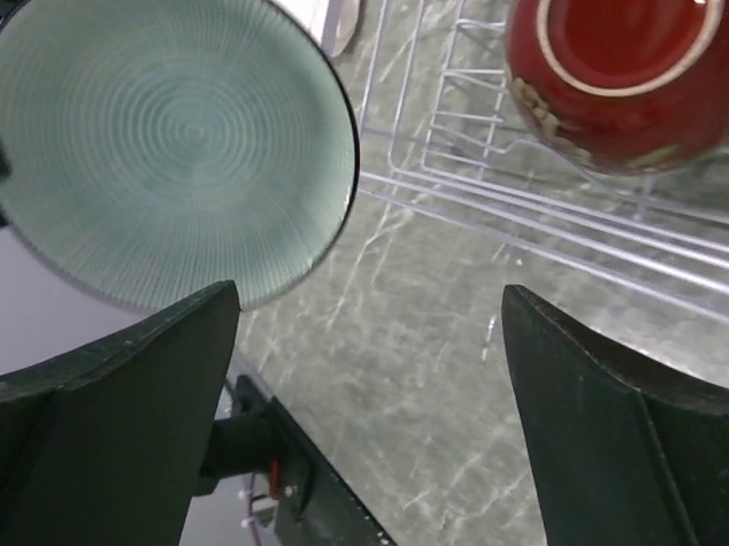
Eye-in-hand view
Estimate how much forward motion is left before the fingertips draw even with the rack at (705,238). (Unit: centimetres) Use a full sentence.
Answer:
The approach-axis offset between the TCP and the rack at (705,238) is 8.2 centimetres.
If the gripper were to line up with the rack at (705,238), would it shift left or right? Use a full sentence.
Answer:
To reach the rack at (705,238), the hand has to go right.
